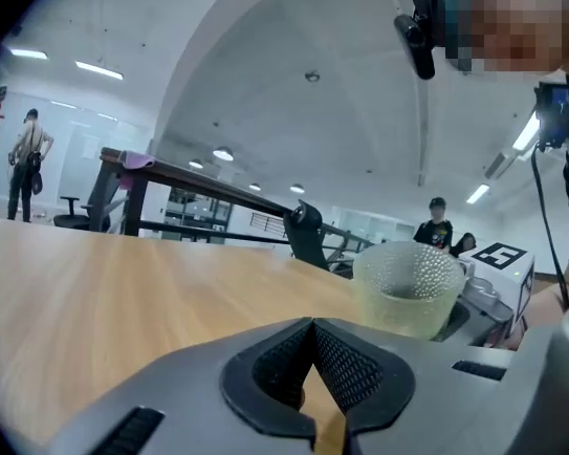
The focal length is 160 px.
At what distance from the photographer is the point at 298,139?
412.6cm

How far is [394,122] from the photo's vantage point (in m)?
2.400

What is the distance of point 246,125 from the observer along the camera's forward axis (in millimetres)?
3935

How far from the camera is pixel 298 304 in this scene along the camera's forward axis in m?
0.317

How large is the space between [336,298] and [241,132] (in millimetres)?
5125

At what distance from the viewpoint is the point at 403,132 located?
99.44 inches

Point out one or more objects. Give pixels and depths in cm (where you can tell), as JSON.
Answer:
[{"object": "cup", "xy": [407, 289]}, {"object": "dark metal rail", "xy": [212, 189], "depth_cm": 72.0}]

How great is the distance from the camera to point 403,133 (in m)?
2.545

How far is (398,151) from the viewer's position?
3.141 metres

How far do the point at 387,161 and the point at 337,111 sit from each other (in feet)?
6.856

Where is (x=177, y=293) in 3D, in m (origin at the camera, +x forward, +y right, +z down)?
(0.244, -0.191, 0.110)

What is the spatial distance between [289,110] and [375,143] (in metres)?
2.145

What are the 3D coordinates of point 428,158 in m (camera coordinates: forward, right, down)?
(2.773, 3.380, -1.773)

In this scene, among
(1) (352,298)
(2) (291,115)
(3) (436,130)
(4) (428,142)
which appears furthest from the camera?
(2) (291,115)

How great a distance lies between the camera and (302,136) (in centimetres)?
395.6

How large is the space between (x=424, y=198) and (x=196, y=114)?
7291mm

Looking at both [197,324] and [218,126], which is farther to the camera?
[218,126]

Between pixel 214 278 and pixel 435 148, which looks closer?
pixel 214 278
